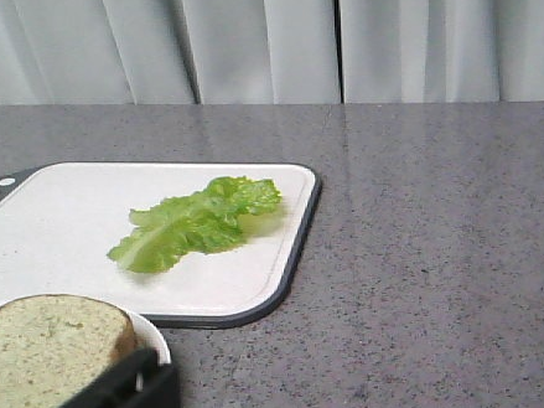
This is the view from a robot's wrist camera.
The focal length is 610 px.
Moving straight along its axis, the tool tip reaches the level of the bread at (34, 352) after 18.9 cm.
The gap between the jaw tips and the lettuce at (195, 222) is about 43.1 cm.
The left/right gap between the gripper fingers and the bread at (34, 352) measures 18.1 cm to the left.
